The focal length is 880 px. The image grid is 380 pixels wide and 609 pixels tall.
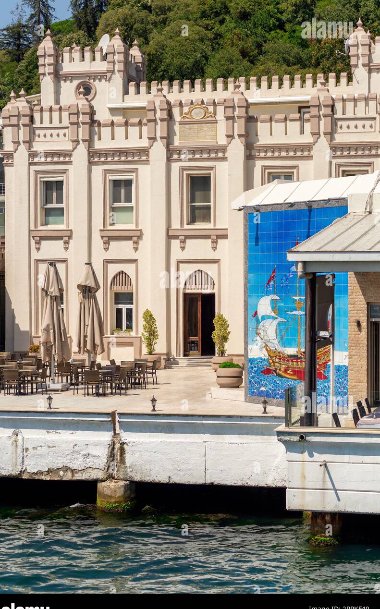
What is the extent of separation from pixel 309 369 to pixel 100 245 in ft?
65.3

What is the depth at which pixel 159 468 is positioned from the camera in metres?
21.1

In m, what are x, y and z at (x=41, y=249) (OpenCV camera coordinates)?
(-6.30, -2.33, 37.53)

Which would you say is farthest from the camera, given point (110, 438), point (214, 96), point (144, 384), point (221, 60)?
point (221, 60)

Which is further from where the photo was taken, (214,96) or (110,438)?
(214,96)

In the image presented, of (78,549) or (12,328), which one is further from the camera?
(12,328)

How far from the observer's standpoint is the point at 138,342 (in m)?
36.1

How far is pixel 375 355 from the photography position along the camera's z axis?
20.2 m

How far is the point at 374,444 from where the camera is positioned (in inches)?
693

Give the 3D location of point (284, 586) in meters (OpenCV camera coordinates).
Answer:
(1.75, 5.25, 16.50)

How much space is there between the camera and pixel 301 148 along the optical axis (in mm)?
35171

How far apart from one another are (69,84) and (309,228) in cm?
2974

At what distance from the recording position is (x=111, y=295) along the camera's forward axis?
36982 mm

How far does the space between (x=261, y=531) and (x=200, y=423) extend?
9.31 feet

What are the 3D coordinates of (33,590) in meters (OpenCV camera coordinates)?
(-2.92, 5.37, 16.57)

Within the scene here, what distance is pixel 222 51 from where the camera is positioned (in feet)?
208

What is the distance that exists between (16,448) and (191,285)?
1578cm

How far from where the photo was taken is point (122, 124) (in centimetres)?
3654

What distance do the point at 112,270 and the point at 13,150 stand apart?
670cm

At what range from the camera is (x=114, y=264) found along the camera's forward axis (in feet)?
121

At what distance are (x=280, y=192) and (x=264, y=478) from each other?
822 cm
